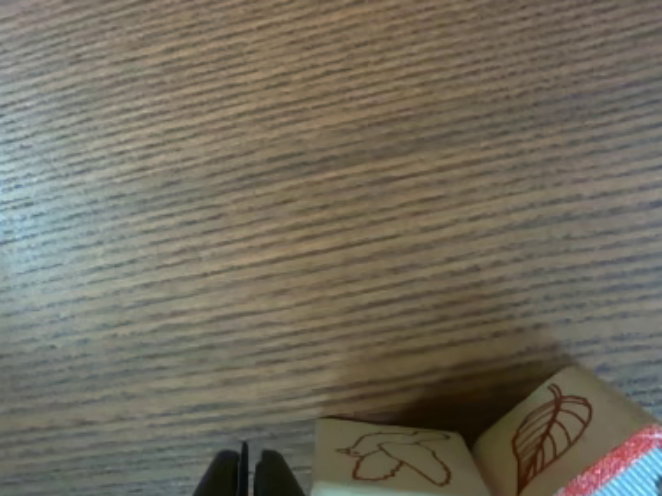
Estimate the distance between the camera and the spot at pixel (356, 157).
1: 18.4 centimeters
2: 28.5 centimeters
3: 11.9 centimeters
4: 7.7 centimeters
3
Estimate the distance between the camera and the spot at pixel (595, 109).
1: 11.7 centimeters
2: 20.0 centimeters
1
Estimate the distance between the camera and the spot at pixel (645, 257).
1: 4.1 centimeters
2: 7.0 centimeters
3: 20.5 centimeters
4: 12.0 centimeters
4
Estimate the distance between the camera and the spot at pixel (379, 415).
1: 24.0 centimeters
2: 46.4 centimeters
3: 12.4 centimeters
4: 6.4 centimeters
3
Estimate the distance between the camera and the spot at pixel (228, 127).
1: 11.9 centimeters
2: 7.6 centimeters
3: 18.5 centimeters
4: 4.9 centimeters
1
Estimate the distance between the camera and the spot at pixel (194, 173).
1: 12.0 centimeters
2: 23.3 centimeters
1
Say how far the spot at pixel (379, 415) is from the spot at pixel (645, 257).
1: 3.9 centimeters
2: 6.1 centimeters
2
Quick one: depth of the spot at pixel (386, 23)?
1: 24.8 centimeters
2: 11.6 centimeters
2
